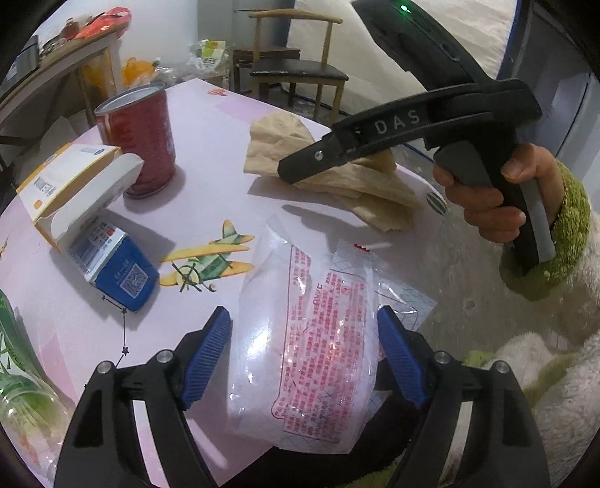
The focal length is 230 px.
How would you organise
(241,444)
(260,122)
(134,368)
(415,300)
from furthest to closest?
(260,122) > (415,300) > (241,444) > (134,368)

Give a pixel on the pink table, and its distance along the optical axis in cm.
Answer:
(209,123), 24.6 cm

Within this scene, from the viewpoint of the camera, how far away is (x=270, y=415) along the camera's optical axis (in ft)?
0.28

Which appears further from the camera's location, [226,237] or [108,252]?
[226,237]

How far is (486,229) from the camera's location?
0.11 metres

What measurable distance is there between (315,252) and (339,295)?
4.1 cm

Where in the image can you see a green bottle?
(15, 357)

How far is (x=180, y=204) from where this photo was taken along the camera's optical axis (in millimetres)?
165

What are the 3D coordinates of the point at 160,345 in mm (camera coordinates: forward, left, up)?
(106, 80, -52)

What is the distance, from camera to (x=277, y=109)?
283mm

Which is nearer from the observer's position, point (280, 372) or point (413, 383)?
point (413, 383)

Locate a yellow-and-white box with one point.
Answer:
(71, 188)

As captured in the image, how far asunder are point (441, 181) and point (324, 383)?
0.13m

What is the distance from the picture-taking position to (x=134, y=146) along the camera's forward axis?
0.390 ft

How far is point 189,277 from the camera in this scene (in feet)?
0.43

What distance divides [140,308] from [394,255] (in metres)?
0.17

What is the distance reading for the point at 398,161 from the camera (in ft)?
3.62

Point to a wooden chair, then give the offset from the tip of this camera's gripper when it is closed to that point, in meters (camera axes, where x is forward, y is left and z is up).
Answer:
(296, 71), offset (0.543, 0.013, 0.717)

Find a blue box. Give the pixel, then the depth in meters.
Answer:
[116,270], 0.089 meters

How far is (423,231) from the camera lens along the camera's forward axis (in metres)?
0.17

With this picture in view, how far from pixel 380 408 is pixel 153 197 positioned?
0.22 metres

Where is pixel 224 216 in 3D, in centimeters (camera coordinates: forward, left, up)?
(16.1, 5.6, 2.7)
